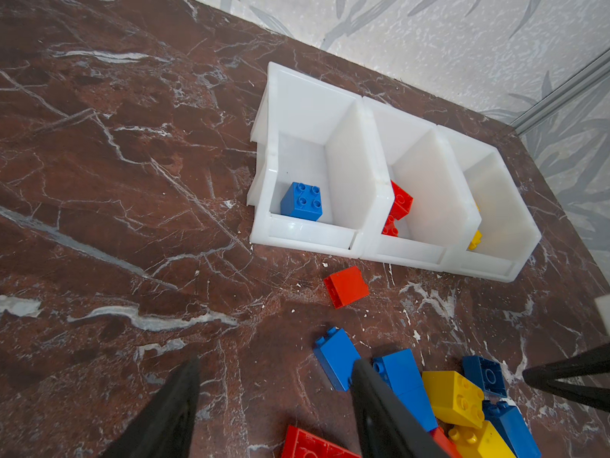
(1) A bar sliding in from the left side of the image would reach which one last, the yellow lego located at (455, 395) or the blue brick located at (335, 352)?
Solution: the yellow lego
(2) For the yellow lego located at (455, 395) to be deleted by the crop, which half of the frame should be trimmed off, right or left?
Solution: right
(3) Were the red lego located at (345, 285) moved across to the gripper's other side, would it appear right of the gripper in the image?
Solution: no
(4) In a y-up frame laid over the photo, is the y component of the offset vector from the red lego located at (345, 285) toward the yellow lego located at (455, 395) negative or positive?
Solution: negative
